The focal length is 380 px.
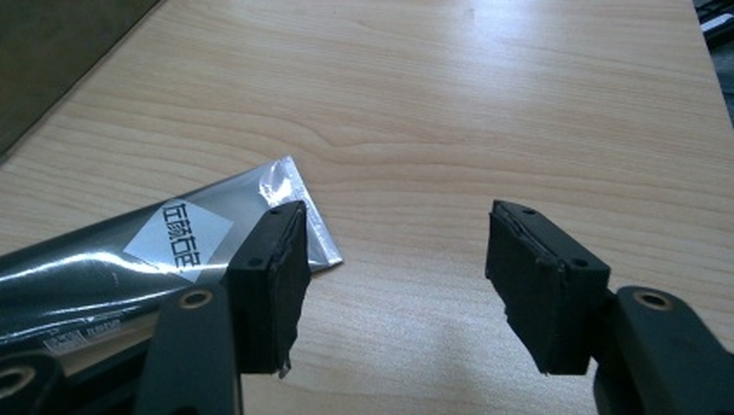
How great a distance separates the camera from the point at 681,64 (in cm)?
21.7

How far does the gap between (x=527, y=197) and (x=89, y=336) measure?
0.604ft

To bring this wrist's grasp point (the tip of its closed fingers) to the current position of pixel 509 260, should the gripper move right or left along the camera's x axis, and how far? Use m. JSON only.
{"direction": "right", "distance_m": 0.026}

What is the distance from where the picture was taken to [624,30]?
23.6 cm

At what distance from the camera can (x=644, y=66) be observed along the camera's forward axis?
0.217 m

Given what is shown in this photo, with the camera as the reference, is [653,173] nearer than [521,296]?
No

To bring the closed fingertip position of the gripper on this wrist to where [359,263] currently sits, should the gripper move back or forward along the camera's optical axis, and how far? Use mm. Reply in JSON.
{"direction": "forward", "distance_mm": 48}

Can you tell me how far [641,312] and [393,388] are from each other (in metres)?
0.093

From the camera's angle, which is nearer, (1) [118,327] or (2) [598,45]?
(1) [118,327]

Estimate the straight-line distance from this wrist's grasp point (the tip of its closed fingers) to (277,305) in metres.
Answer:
0.048

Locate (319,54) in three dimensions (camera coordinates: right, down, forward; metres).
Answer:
(-0.029, -0.098, 0.237)

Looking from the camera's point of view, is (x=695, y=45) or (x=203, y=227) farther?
(x=695, y=45)

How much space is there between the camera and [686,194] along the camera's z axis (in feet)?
0.563

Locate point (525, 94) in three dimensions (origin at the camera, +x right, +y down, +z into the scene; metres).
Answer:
(0.089, -0.064, 0.208)

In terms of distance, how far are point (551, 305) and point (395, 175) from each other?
0.386 ft

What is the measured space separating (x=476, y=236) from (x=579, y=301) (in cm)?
9.5

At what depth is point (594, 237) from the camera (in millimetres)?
162

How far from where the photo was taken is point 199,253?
5.69 inches

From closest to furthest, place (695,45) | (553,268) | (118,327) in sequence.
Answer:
(553,268) < (118,327) < (695,45)

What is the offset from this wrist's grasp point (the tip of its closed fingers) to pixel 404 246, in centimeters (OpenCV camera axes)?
(0.8, 0.8, 5.1)

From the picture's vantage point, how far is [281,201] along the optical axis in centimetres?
17.1

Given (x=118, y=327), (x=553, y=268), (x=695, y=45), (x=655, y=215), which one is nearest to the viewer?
(x=553, y=268)

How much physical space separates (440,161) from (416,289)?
0.222 ft

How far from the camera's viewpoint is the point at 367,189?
17.9 centimetres

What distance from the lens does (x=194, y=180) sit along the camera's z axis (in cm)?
18.9

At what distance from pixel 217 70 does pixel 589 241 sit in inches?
8.95

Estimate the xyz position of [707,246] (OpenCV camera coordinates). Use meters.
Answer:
(0.145, 0.016, 0.158)
